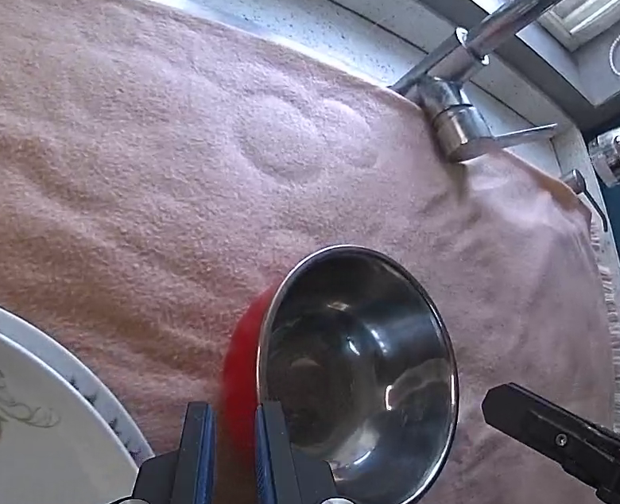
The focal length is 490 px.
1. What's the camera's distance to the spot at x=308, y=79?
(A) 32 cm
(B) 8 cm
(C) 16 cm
(A)
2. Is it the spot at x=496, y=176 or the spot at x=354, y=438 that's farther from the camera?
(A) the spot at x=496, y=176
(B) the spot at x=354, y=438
(A)
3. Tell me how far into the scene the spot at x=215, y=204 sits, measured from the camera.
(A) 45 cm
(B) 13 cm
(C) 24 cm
(C)
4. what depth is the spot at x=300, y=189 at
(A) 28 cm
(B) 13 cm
(A)
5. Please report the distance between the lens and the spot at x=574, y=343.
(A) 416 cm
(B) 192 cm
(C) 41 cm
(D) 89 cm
(C)
